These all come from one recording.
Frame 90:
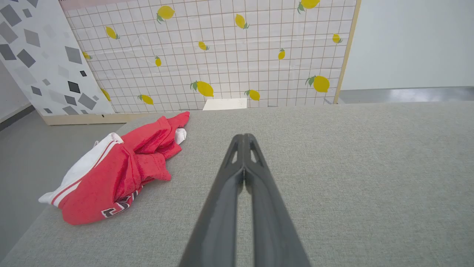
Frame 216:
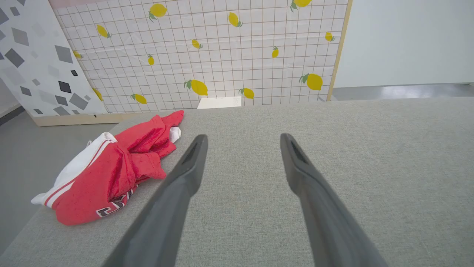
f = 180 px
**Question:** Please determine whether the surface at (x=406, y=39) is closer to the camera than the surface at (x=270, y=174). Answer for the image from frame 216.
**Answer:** no

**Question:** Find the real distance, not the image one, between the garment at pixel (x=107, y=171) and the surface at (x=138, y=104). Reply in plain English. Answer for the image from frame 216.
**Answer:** ~902 mm

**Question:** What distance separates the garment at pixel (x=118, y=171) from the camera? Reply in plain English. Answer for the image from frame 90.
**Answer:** Maybe 234 mm.

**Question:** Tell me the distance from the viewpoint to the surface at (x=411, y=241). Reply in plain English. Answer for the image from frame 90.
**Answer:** Close to 180 mm.

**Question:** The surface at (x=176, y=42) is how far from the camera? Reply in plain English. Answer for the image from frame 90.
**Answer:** Its depth is about 822 mm.

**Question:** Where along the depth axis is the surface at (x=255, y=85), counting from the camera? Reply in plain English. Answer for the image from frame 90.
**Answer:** It's about 925 mm away.

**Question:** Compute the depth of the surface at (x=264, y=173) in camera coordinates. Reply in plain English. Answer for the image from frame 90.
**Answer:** Its depth is about 77 mm.

